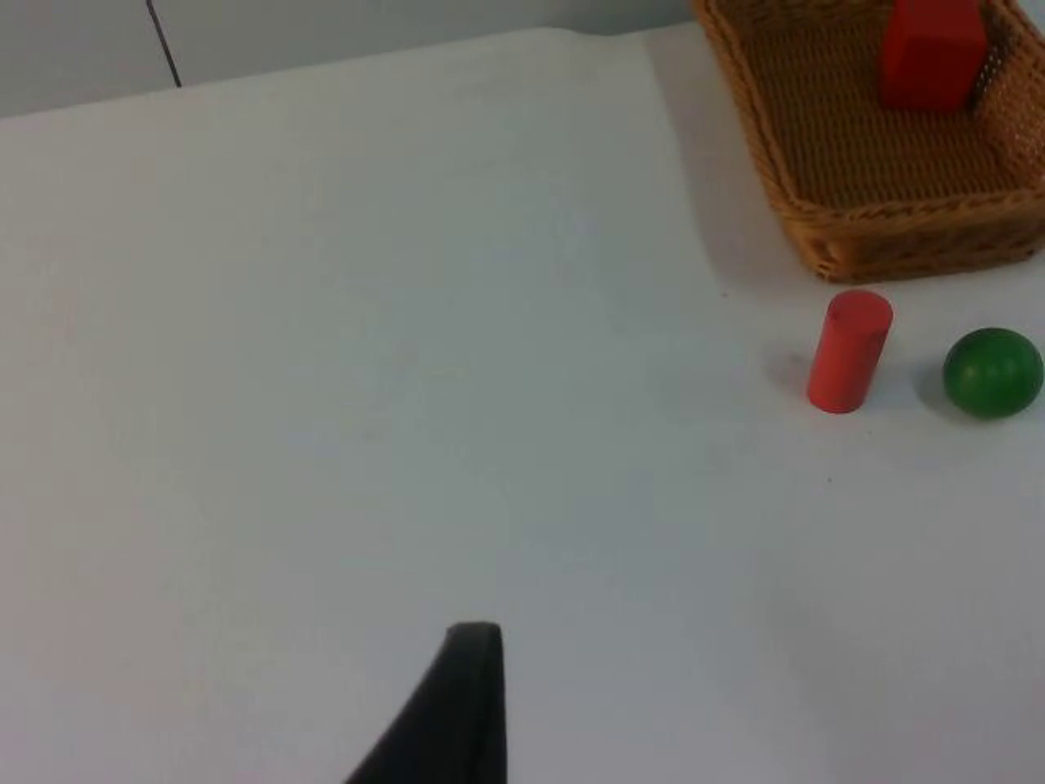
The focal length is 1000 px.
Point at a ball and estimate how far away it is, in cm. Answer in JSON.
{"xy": [991, 369], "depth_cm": 48.3}
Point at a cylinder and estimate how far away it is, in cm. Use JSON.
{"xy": [848, 350], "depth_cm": 47.3}
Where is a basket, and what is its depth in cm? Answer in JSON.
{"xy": [915, 229], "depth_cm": 53.4}
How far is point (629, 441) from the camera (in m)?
0.50
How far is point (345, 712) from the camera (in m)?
0.42
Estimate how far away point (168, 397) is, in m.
0.53
